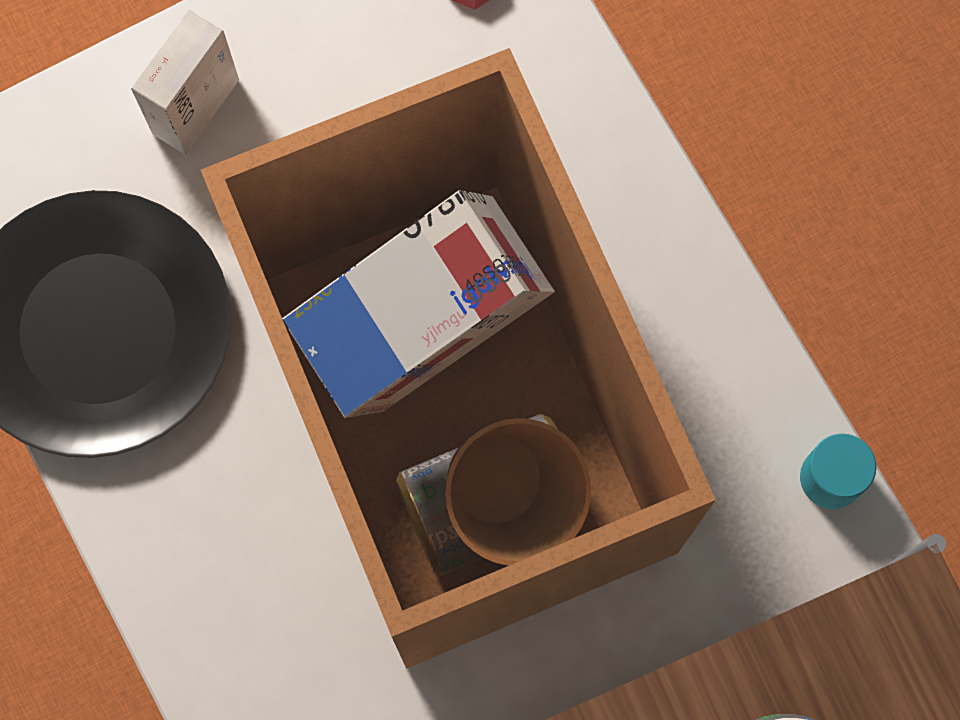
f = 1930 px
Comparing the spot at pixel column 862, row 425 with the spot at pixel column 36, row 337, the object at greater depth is the spot at pixel column 862, row 425.
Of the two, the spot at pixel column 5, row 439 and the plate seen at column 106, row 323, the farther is the spot at pixel column 5, row 439.
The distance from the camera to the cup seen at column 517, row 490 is 4.1 feet.
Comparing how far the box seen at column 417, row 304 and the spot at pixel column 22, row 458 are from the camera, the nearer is the box seen at column 417, row 304.
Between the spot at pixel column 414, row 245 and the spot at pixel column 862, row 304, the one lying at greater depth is the spot at pixel column 862, row 304.
